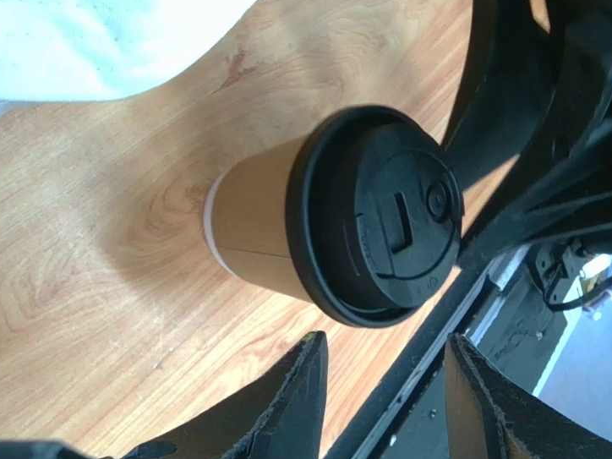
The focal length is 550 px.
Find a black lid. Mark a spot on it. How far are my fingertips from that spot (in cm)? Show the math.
Where the fingertips would meet: at (385, 348), depth ≈ 14.9 cm
Black lid: at (374, 199), depth ≈ 20.0 cm
Forward = object depth − fingertip depth = 20.0 − 14.9 = 5.1 cm
Right of the fingertips ≈ -0.4 cm
Down from the fingertips ≈ -4.7 cm
Total distance = √(forward² + right² + down²) = √(5.1² + (-0.4)² + (-4.7)²) = 6.9 cm
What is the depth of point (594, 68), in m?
0.167
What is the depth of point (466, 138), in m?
0.249
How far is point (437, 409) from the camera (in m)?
0.402
